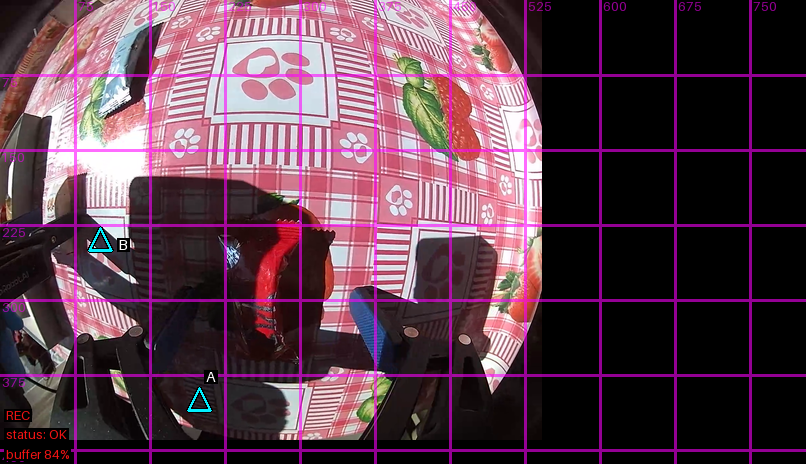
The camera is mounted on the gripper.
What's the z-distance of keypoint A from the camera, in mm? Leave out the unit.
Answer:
160
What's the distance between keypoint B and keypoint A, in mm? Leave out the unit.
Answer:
195
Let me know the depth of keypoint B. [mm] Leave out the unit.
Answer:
141
